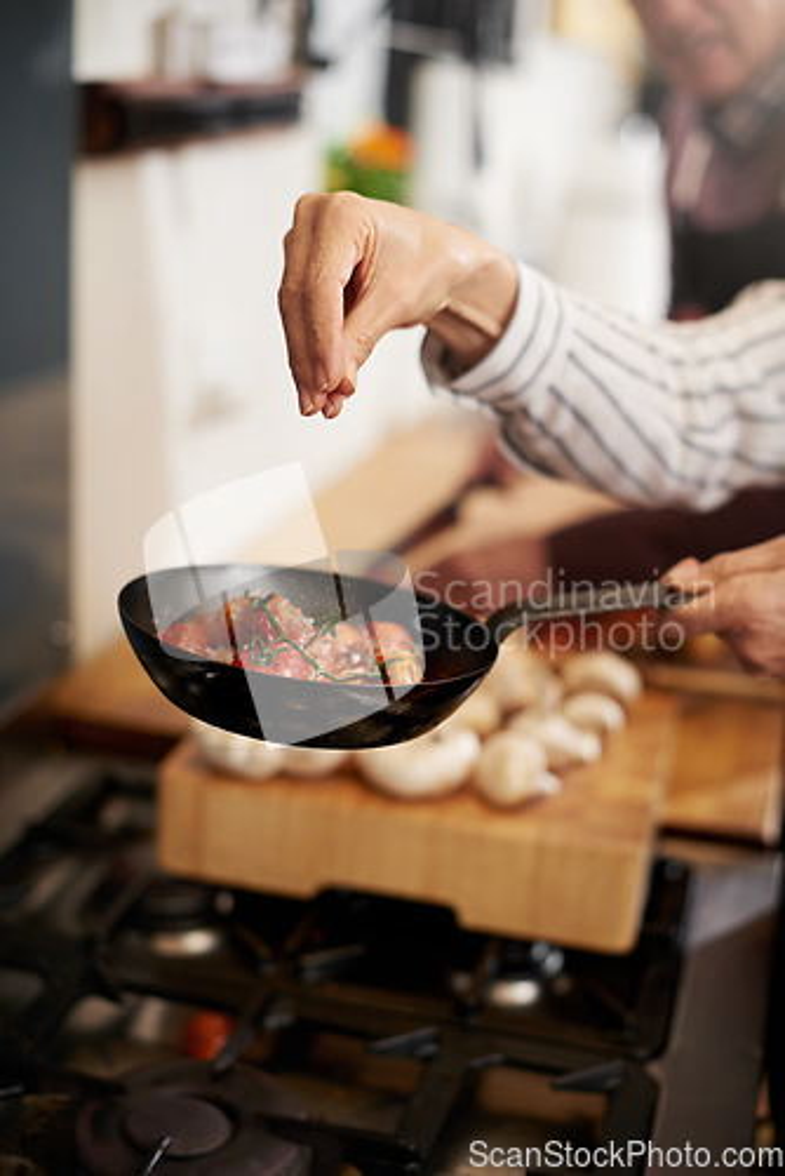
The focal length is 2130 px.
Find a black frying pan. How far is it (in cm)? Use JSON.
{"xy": [337, 702], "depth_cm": 96.2}
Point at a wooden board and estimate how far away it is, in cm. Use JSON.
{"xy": [440, 840], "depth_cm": 129.1}
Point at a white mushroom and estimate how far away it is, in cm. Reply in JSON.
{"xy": [421, 763], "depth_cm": 129.6}
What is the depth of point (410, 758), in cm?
130.1
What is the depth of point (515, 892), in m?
1.286
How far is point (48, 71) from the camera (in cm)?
142.2
